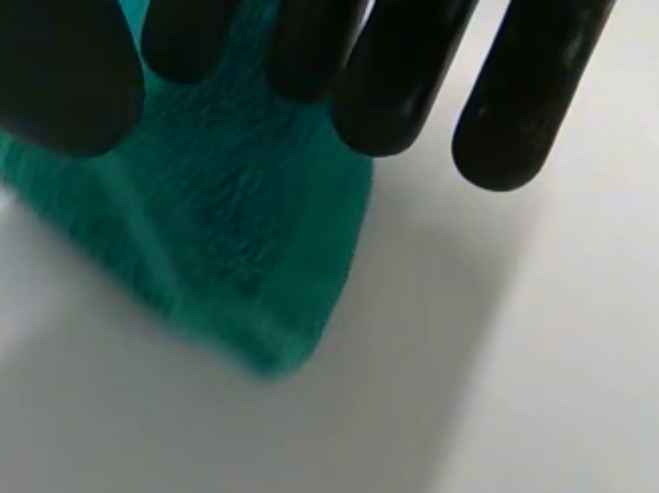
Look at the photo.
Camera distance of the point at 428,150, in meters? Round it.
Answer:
roughly 0.20 m
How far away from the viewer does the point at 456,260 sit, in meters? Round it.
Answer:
roughly 0.18 m
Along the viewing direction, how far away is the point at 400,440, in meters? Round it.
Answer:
roughly 0.15 m
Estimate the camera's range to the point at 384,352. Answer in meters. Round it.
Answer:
roughly 0.16 m
